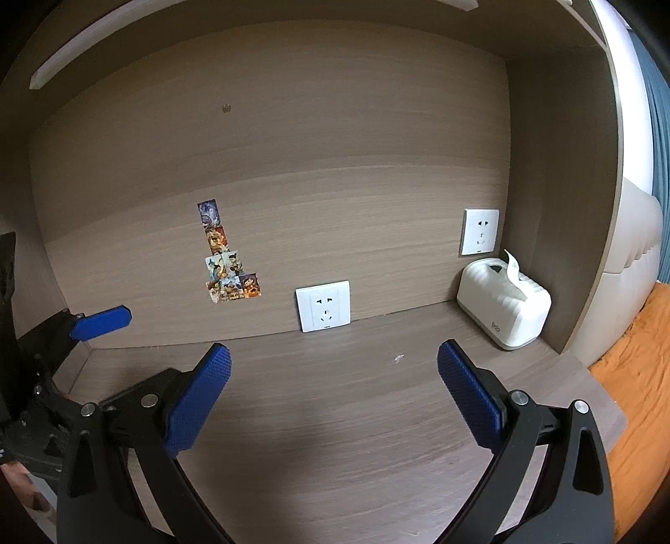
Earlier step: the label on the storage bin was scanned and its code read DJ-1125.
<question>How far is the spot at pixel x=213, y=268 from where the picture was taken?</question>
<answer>36.0 centimeters</answer>
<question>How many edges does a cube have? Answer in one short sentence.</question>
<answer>A cube has twelve edges.</answer>
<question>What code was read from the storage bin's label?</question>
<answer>The code read from the storage bin's label was DJ-1125.</answer>
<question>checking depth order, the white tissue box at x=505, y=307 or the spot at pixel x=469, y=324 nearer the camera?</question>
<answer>the white tissue box at x=505, y=307</answer>
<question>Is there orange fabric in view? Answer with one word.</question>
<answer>Yes</answer>
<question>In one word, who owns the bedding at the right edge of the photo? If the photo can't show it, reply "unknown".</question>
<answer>Unknown</answer>
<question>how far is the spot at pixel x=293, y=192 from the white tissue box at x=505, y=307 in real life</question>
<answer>35.5 centimeters</answer>
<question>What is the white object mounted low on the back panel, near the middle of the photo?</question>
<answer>It is a wall power outlet.</answer>
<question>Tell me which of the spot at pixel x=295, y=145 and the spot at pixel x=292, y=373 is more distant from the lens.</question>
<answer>the spot at pixel x=292, y=373</answer>
